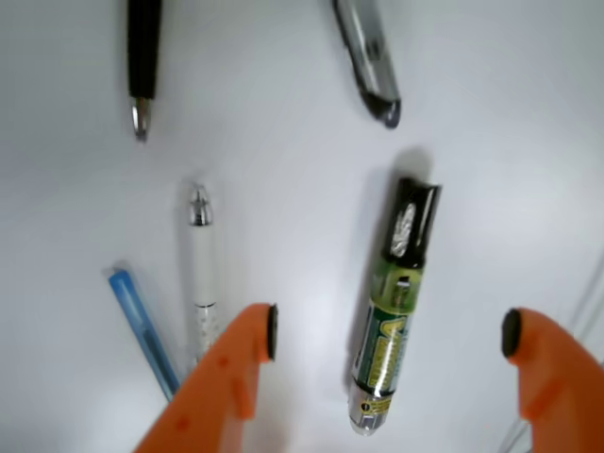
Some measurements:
Of point (127, 393) and point (528, 149), is the latter farther from the camera? (yes/no)

No.

depth of point (511, 107)
Answer in mm.

128 mm.

What's the spatial distance between point (511, 107) and point (146, 181) in mm?

149 mm.

Now find how far point (528, 149) is from point (127, 393). Answer in mm.

224 mm.

How far is point (137, 268) from me, looking through this camera in mm?

144 mm.

What's the spatial distance between point (202, 223) and point (137, 268) in mm?

41 mm.

Need depth of point (393, 36) from the camera. Answer in mm.

118 mm.

